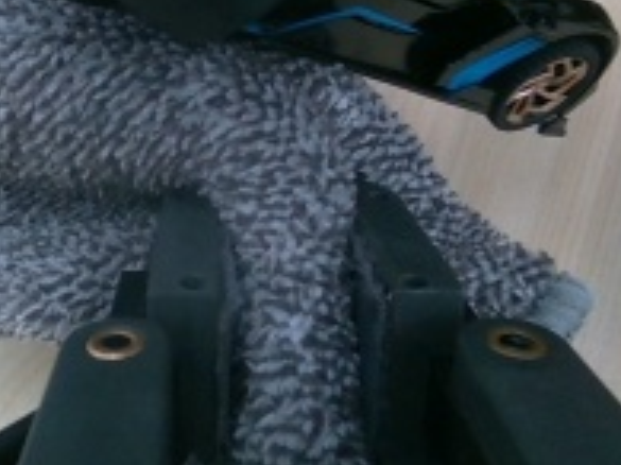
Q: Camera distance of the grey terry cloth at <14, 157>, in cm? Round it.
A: 9 centimetres
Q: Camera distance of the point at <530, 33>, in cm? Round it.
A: 12 centimetres
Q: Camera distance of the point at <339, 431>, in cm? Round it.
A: 8 centimetres
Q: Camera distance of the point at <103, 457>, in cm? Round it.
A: 6 centimetres
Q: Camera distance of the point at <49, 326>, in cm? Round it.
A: 10 centimetres
